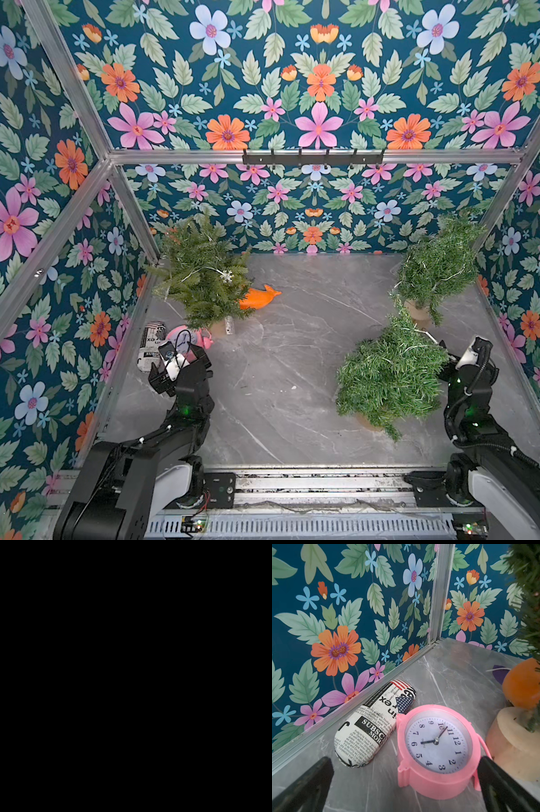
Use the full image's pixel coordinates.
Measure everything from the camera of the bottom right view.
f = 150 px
Q: Estimate the straight-line distance from the gripper tips to the pink clock at (437, 747). In inches, please. Leave out the unit.
A: 3.9
Q: Checking alignment with the newspaper-print case at (372, 725): does the arm go left or right?
A: left
Q: if the hand moves 2.9 inches straight ahead, does it still fall short of the newspaper-print case at (372, 725)
A: yes
